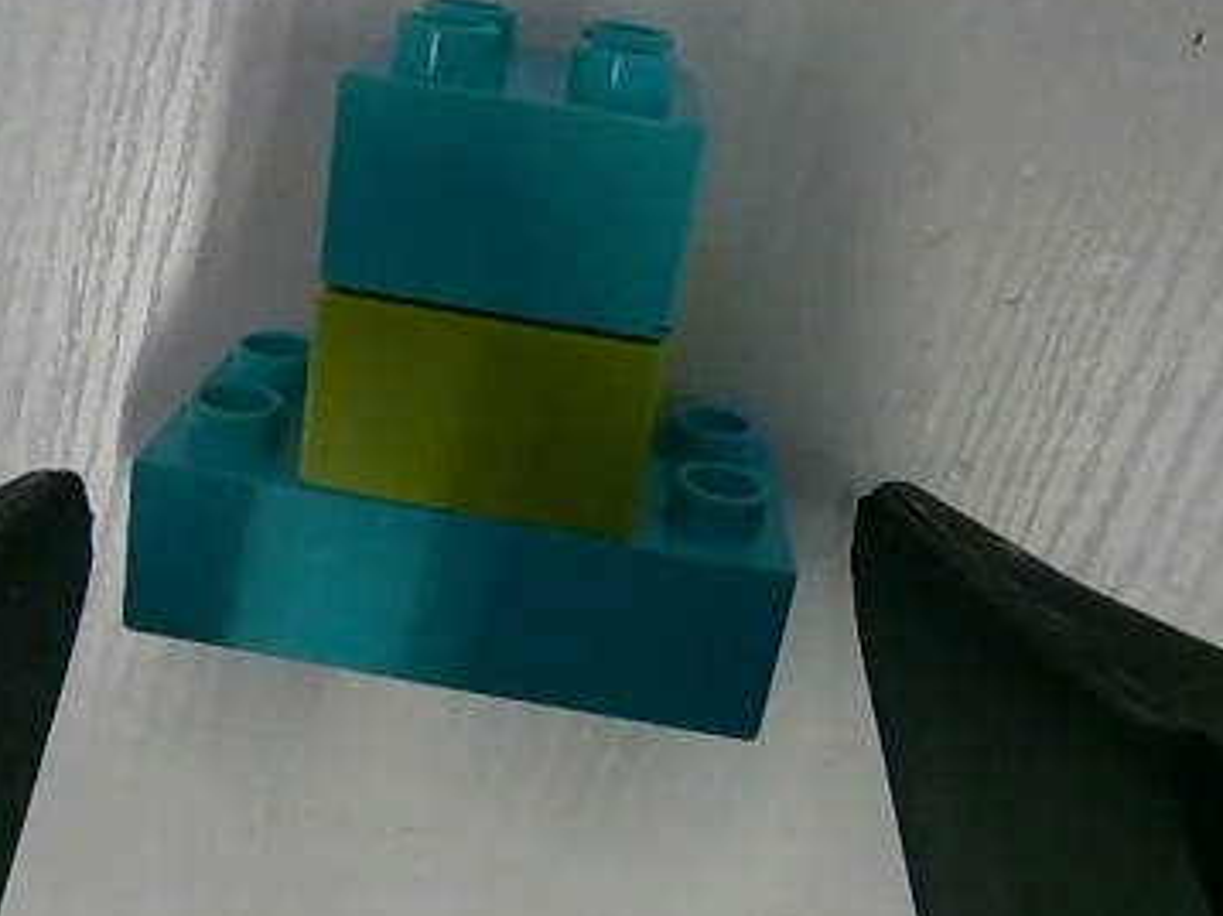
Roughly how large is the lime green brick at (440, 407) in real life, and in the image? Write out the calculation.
Real size ~ 3.1 cm
Edge pixels: (308, 386), (649, 442)
Apparent size = sqrt((649 - 308)**2 + (442 - 386)**2) = 346 px
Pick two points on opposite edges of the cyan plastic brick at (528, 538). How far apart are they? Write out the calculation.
Real size ~ 6.2 cm
Edge pixels: (133, 470), (790, 583)
Apparent size = sqrt((790 - 133)**2 + (583 - 470)**2) = 667 px
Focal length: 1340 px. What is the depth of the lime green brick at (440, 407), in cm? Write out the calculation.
Distance = focal length * real size / apparent size = 1340 * 3.1 / 346 = 12.0 cm
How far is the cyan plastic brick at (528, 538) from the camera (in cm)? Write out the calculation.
Distance = focal length * real size / apparent size = 1340 * 6.2 / 667 = 12.5 cm
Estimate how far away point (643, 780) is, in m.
0.167
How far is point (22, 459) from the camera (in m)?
0.160
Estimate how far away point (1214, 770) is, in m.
0.073
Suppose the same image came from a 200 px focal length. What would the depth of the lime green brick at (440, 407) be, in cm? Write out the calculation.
Distance = focal length * real size / apparent size = 200 * 3.1 / 346 = 1.8 cm
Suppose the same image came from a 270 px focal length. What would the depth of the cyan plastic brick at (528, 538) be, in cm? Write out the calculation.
Distance = focal length * real size / apparent size = 270 * 6.2 / 667 = 2.5 cm
